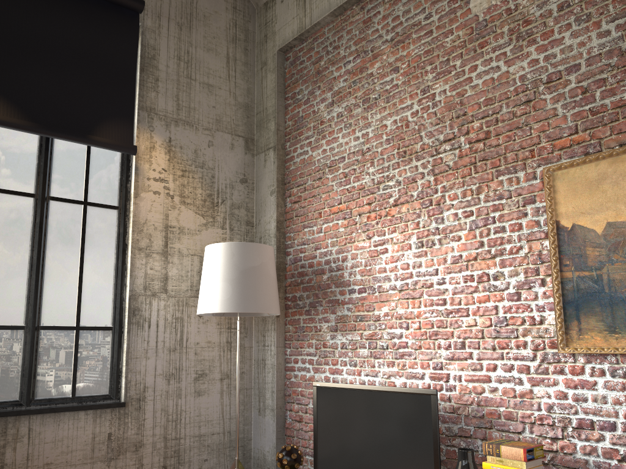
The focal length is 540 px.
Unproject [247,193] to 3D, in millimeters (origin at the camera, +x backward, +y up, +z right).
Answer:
(-5464, 592, -657)

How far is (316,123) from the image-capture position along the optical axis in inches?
197

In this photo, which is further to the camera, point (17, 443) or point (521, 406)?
point (17, 443)

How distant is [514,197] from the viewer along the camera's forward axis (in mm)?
3366

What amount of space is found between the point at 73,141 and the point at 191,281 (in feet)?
5.01

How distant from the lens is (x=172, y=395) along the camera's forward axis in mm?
4685

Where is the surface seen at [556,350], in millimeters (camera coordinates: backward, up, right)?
(-3068, -557, 1376)

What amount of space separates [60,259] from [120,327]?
2.40 ft

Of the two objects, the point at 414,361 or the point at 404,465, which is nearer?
the point at 404,465

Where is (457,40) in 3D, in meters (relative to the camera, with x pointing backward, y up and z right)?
(-3.82, 1.49, 1.02)

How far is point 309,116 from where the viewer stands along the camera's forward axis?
5.10m

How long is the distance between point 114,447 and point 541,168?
3759mm

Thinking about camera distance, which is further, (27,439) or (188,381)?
(188,381)

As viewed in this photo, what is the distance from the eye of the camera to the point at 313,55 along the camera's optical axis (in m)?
5.16

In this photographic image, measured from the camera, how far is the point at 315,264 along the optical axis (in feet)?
15.8

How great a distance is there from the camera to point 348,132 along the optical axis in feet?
15.3

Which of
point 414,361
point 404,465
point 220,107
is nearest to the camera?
point 404,465

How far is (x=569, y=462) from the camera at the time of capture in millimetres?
2949

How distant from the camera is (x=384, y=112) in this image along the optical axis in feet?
14.2

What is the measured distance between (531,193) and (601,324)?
2.85 ft

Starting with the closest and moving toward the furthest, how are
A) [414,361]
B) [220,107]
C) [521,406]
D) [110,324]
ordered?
1. [521,406]
2. [414,361]
3. [110,324]
4. [220,107]

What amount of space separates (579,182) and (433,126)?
1.20 m

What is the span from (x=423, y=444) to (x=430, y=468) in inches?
5.7
